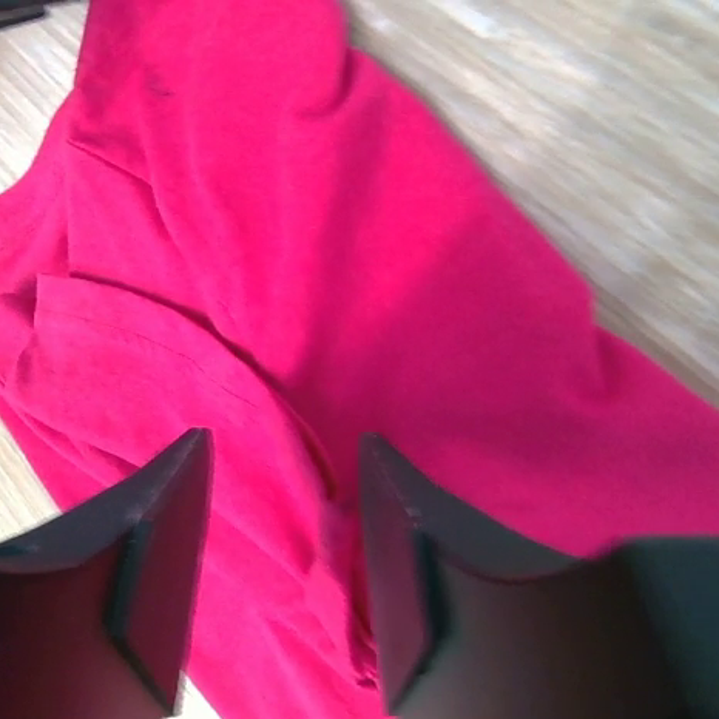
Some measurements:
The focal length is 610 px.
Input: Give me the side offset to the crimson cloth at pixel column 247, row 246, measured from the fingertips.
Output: left: 0.4 inches
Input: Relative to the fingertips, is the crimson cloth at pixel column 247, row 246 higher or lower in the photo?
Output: higher
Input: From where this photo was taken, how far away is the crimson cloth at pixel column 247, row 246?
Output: 7.1 inches
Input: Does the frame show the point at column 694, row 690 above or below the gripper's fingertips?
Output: below
